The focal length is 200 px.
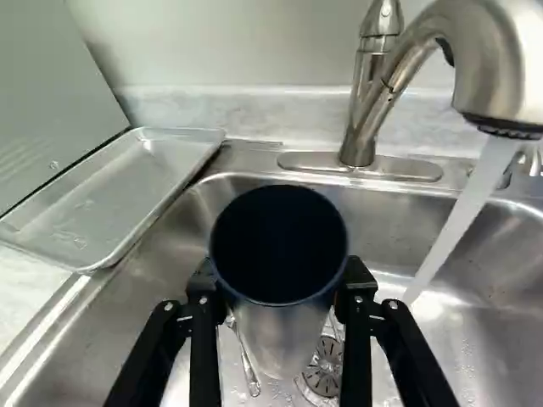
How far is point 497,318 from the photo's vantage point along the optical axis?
309 millimetres

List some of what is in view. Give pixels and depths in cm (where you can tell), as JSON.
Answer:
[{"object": "faucet", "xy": [501, 56], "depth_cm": 7.7}, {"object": "counter", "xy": [25, 285]}, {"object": "tray", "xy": [114, 194], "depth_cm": 33.2}, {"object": "sink", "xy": [166, 280], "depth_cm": 30.5}, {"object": "cup", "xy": [281, 270], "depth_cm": 19.3}]

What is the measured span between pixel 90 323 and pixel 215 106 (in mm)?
394

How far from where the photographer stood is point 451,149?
1.144ft

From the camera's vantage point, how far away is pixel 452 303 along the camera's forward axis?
1.160ft

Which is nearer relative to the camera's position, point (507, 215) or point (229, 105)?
point (507, 215)

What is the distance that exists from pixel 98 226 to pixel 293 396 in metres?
0.38

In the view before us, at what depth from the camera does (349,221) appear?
1.145ft

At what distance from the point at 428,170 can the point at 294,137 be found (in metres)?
0.24

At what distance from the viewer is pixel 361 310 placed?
0.12 m

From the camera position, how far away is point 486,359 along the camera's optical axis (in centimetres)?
29.3

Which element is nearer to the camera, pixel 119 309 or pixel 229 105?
pixel 119 309

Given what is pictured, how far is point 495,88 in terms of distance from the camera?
77mm

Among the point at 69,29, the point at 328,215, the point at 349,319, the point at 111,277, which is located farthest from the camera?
the point at 69,29

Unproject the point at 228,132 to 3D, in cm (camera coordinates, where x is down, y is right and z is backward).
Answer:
(-17.0, -10.9, -43.7)

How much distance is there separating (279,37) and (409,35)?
25.5cm

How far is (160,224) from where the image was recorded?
0.28 meters

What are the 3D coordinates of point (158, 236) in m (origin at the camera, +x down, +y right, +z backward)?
(0.036, -0.166, -0.277)
